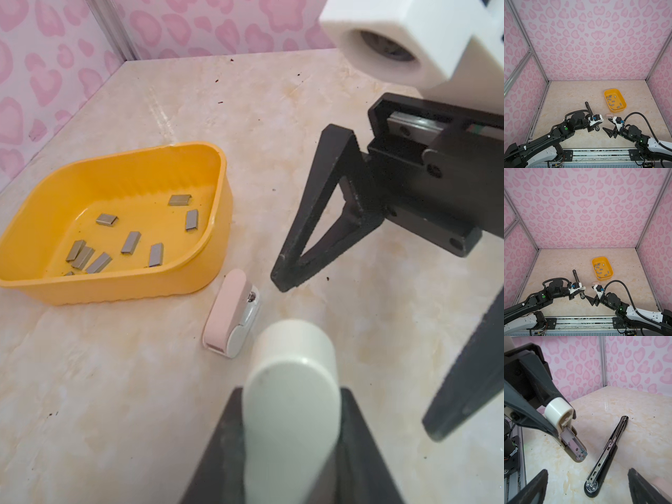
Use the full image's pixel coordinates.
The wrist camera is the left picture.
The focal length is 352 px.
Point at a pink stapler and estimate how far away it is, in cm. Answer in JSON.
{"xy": [227, 316], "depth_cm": 30.0}
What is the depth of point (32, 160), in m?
0.586
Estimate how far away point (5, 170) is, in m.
0.586
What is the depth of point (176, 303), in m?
0.358
